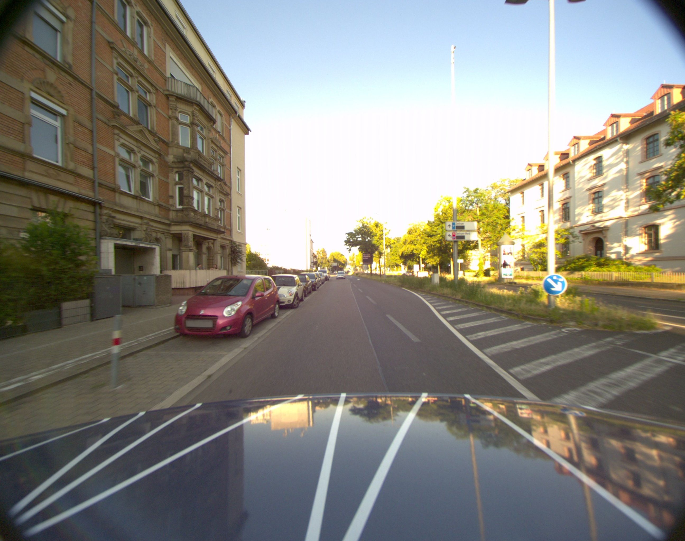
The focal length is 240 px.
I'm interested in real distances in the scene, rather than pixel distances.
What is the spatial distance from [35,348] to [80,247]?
2673 mm

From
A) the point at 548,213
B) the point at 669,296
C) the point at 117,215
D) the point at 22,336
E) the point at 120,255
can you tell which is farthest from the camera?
the point at 548,213

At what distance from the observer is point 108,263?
9.99 m

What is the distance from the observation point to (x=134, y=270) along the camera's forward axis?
1239 cm

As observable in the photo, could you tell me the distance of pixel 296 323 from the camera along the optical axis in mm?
7835

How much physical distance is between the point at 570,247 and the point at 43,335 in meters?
40.3

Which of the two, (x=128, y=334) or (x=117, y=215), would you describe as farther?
(x=117, y=215)

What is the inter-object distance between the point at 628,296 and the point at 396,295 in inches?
512

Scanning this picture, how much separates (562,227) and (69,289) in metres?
40.8

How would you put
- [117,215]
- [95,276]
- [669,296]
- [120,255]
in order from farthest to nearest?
[669,296], [120,255], [117,215], [95,276]

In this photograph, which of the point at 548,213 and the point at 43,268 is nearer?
the point at 43,268

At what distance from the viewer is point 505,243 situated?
25.3m

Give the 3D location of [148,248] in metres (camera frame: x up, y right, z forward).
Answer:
(1.23, -9.74, 11.97)

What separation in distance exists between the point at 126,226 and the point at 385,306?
1264 cm

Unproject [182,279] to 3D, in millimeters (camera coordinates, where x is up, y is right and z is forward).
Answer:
(-335, -8892, 13264)

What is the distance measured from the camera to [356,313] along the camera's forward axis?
30.1 feet

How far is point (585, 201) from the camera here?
25.6 metres

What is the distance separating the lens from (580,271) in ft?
71.1

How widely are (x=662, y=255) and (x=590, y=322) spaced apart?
80.8 feet

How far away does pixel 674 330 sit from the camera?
5.97 m

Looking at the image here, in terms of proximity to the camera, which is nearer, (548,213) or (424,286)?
(424,286)

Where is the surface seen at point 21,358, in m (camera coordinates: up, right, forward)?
(-1.56, -5.91, 4.41)

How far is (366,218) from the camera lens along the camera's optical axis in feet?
151
